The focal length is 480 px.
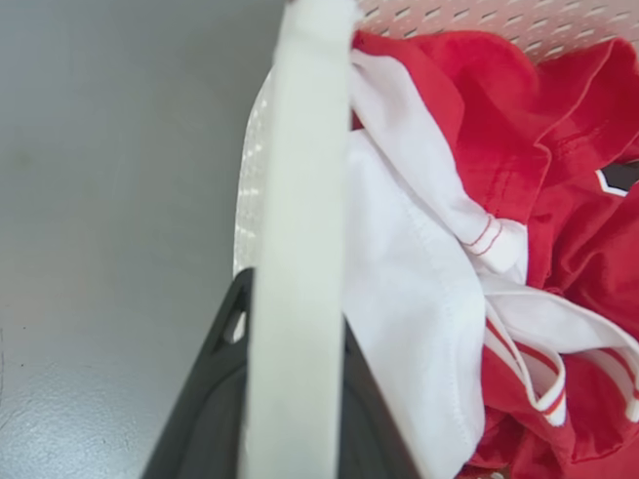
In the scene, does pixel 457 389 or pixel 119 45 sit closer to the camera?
pixel 457 389

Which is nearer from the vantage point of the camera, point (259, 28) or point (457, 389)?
point (457, 389)

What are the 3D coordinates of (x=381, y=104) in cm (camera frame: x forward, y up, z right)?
(14.8, 4.0, 1.8)

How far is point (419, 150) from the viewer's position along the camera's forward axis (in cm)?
15.0

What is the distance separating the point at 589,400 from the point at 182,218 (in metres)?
0.169

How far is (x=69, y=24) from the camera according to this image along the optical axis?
0.185m

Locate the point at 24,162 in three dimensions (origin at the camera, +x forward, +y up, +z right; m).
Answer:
(0.185, 0.032, -0.121)

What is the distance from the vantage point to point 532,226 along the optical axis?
182mm

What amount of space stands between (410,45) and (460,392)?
11.0 centimetres

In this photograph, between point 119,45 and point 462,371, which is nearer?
point 462,371

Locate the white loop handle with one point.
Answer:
[303,164]

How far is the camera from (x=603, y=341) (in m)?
0.159

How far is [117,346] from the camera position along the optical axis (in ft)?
0.678

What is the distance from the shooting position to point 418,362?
0.483 feet

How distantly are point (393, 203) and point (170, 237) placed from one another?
10.7 cm

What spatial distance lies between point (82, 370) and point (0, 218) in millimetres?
75

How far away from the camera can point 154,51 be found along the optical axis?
198 millimetres

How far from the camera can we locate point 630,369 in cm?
15.8
